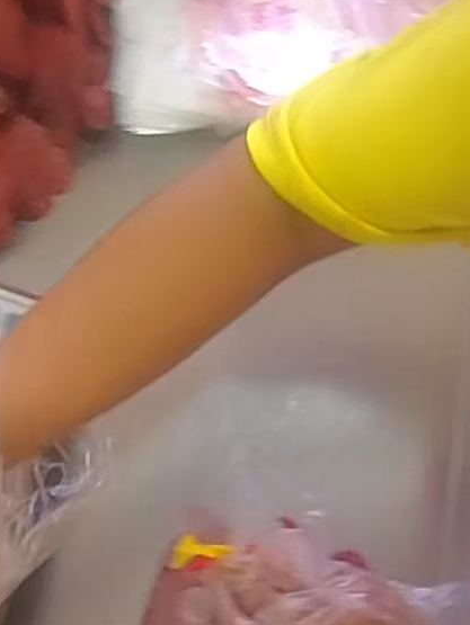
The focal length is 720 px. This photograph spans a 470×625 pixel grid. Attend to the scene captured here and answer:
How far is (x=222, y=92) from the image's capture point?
519 millimetres

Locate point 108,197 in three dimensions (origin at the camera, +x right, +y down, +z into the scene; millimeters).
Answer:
(-95, -87, 538)

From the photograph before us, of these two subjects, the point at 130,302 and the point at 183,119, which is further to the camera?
the point at 183,119

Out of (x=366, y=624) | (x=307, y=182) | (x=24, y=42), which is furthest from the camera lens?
(x=24, y=42)

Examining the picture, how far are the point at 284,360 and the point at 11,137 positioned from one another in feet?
0.890

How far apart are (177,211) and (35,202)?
28.5 centimetres

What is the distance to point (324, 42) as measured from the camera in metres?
0.539

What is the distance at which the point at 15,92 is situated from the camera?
0.531 metres

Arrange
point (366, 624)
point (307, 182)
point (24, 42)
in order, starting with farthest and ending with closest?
point (24, 42)
point (366, 624)
point (307, 182)

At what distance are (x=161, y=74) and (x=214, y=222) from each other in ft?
0.940

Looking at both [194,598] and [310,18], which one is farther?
[310,18]

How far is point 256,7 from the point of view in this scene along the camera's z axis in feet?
1.872

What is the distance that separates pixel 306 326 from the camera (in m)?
0.584

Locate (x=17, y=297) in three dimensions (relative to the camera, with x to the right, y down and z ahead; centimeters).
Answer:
(-13.5, -1.0, 44.9)

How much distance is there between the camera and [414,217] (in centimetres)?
28.9

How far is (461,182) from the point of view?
0.891ft

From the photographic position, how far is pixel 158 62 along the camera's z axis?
1.799ft

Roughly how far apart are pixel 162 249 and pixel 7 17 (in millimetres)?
315

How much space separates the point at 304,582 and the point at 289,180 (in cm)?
21.1

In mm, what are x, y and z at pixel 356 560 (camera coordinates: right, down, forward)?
(71, 144, 422)

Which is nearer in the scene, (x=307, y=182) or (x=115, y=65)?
(x=307, y=182)

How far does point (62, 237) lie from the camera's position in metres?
0.530

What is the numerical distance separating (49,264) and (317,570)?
28.2 centimetres
